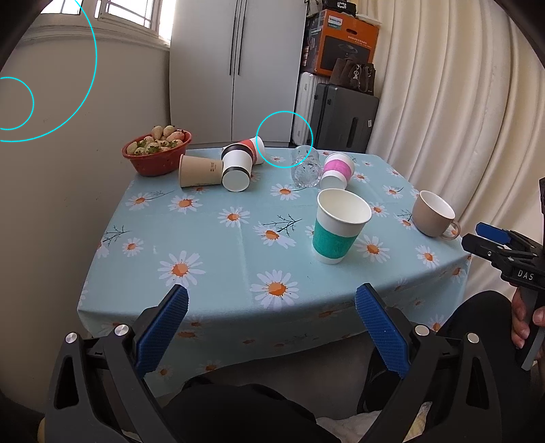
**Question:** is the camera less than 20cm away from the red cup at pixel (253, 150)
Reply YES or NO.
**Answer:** NO

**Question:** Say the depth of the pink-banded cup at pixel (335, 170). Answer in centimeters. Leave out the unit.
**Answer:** 42.1

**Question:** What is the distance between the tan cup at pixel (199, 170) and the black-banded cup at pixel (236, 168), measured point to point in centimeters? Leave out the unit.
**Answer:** 7.5

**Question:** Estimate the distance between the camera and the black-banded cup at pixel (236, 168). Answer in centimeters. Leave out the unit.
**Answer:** 38.9

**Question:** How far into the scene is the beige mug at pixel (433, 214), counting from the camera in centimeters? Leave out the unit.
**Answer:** 33.8

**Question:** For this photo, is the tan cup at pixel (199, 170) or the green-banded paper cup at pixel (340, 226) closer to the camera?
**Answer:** green-banded paper cup

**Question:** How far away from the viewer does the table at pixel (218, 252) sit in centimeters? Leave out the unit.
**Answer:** 30.1

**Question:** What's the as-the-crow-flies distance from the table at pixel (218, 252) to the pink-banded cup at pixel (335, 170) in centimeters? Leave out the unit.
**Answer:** 28.8

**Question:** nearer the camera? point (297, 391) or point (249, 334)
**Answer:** point (249, 334)

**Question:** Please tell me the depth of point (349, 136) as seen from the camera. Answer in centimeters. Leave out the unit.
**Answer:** 126.6

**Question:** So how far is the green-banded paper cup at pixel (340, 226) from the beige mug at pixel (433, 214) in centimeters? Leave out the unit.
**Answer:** 26.3

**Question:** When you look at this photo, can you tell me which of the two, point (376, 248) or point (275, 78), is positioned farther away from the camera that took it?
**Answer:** point (275, 78)

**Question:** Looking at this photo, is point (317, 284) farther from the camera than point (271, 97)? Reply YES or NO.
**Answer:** NO

